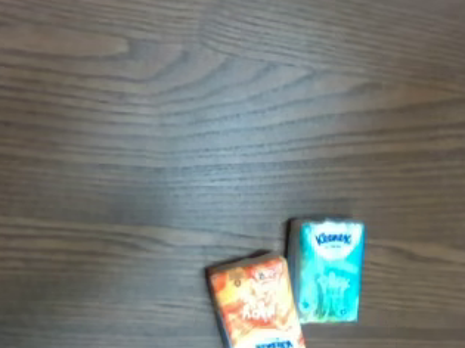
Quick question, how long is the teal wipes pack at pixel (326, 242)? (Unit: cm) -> I'd guess 7.3 cm.
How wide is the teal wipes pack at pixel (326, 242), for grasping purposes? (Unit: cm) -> Something like 5.0 cm.
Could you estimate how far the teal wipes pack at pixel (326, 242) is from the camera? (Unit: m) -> Roughly 0.336 m from the viewpoint.
